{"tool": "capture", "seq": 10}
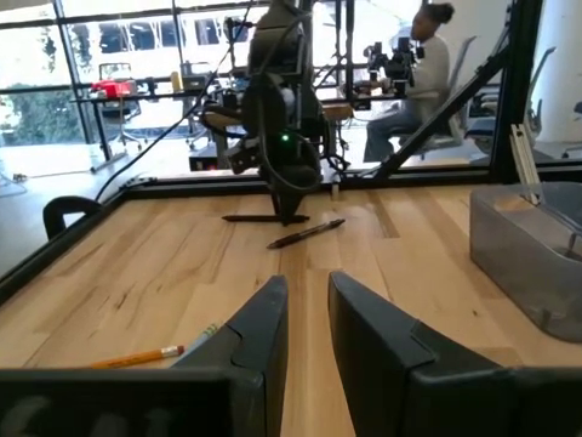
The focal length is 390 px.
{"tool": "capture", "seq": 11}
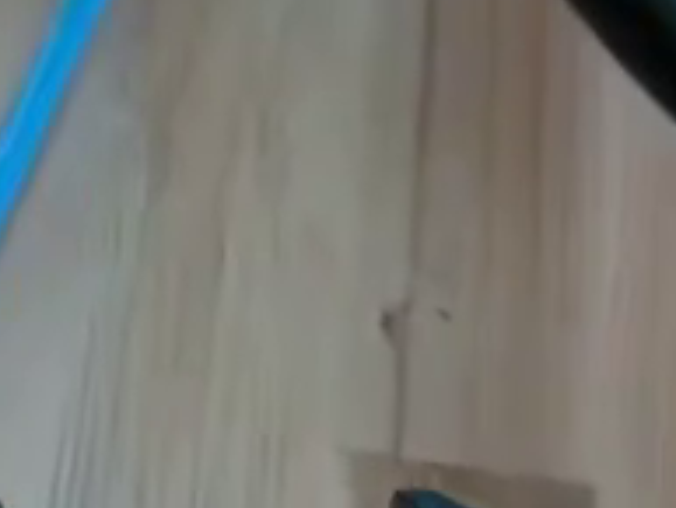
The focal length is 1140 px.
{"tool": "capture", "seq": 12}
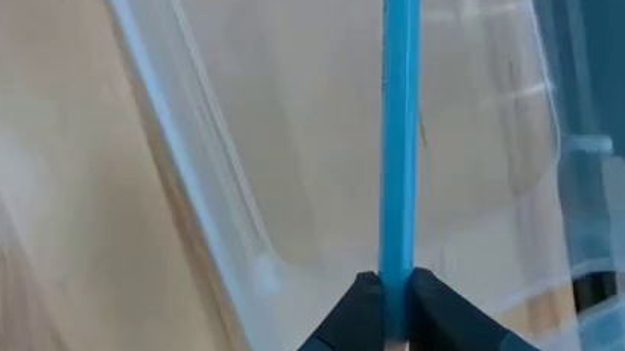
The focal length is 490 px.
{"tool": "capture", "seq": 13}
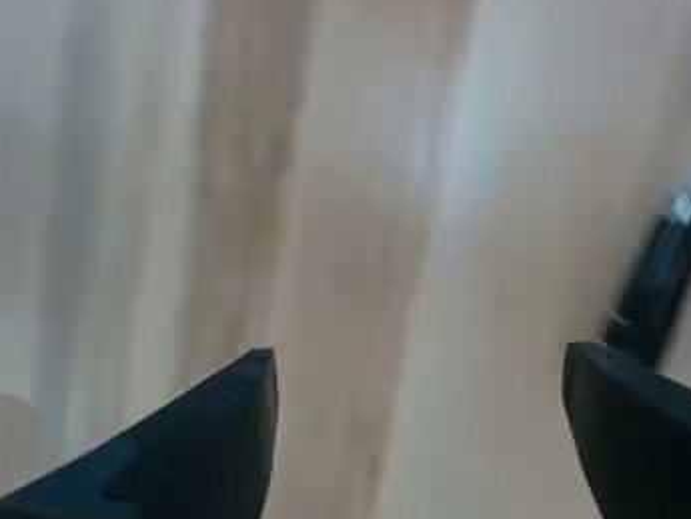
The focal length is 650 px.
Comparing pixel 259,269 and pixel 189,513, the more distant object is pixel 259,269.
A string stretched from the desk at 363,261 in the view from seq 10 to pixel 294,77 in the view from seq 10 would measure 25.2 cm.
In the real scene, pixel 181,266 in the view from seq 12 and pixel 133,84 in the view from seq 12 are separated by 5.6 cm, point to point.
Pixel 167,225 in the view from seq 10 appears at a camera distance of 63.8 cm.
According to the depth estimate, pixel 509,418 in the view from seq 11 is 19.6 cm from the camera.
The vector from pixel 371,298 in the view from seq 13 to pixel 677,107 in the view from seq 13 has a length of 9.4 cm.
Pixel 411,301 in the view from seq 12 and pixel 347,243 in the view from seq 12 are 7.6 cm apart.
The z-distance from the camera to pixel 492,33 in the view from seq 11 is 22.8 cm.
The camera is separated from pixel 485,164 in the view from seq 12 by 17.4 cm.
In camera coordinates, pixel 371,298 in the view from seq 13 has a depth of 18.8 cm.
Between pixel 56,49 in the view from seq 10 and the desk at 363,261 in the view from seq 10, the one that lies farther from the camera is pixel 56,49 in the view from seq 10.
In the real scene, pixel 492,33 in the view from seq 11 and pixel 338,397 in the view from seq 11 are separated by 7.9 cm, point to point.
